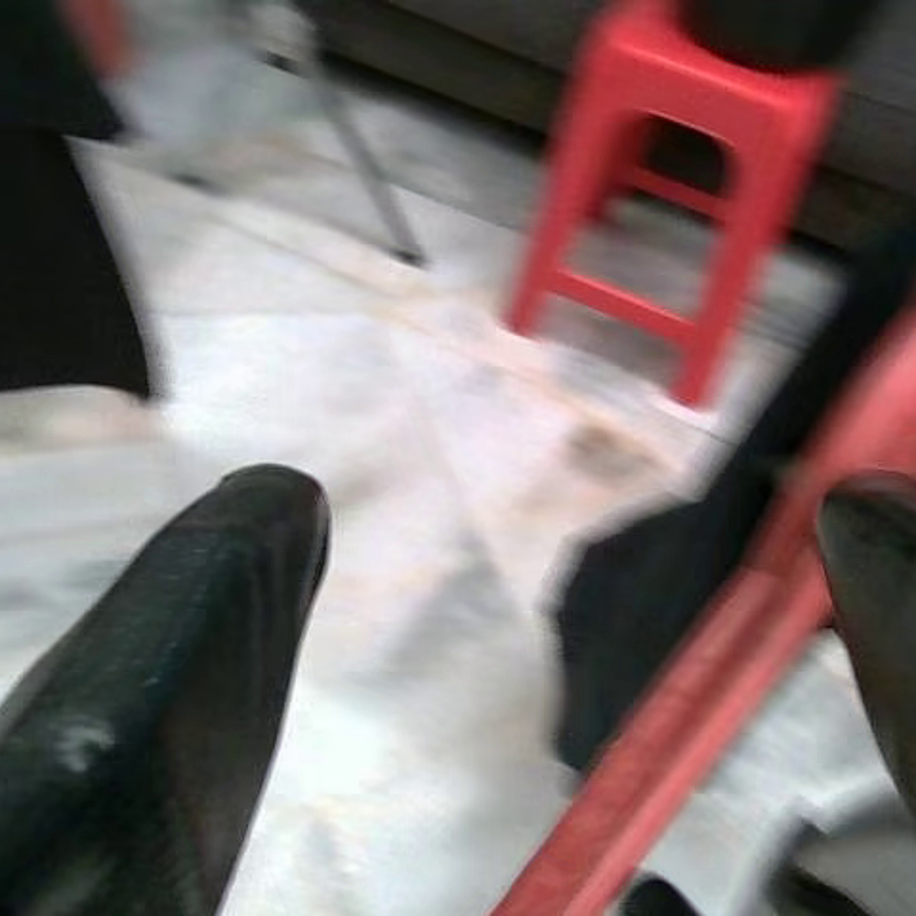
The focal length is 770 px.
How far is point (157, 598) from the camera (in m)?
0.064
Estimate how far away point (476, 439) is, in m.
1.046
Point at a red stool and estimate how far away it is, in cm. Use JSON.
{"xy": [640, 71], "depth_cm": 88.9}
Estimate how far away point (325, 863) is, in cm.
74.0
